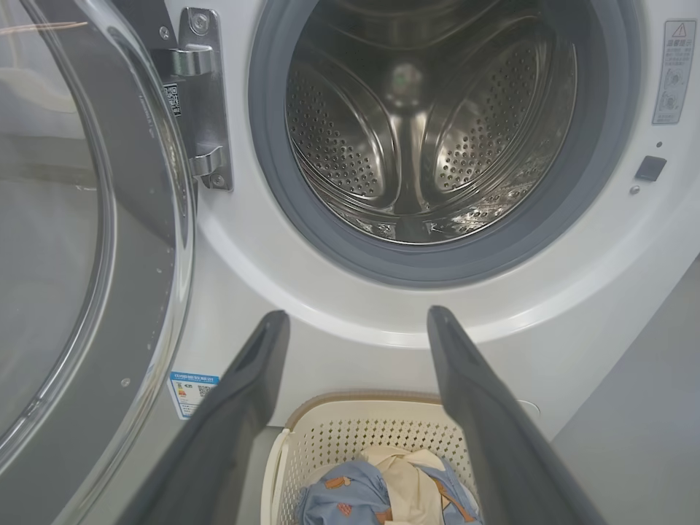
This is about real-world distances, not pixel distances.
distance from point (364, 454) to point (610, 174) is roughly 41.9 cm
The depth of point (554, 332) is 39.8 cm.
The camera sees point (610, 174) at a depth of 30.9 cm.
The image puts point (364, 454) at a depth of 46.3 cm.
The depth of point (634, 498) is 49.2 cm.
